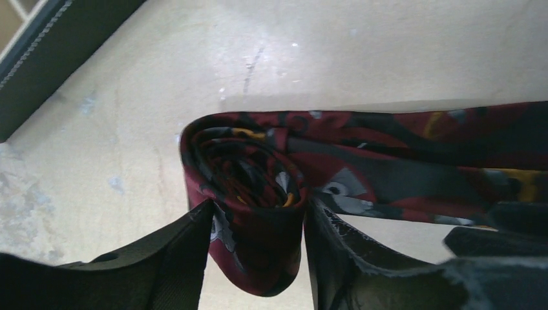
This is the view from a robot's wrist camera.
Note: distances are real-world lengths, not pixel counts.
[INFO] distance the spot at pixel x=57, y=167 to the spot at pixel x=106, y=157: 7 cm
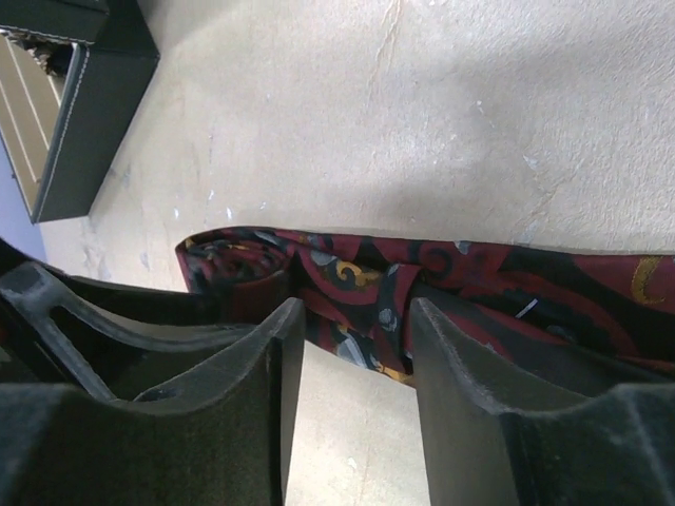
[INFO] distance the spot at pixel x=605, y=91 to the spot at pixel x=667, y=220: 4 cm
